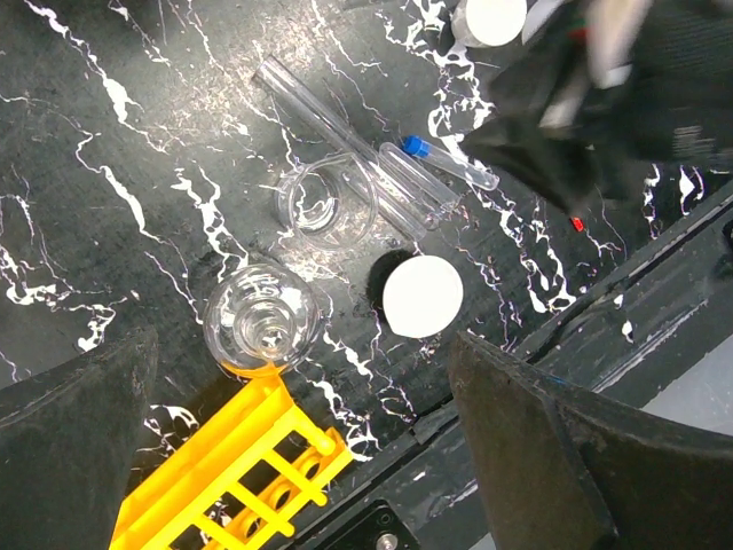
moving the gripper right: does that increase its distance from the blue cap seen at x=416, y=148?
no
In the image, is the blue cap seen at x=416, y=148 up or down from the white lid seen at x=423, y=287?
up
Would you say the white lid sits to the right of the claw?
yes
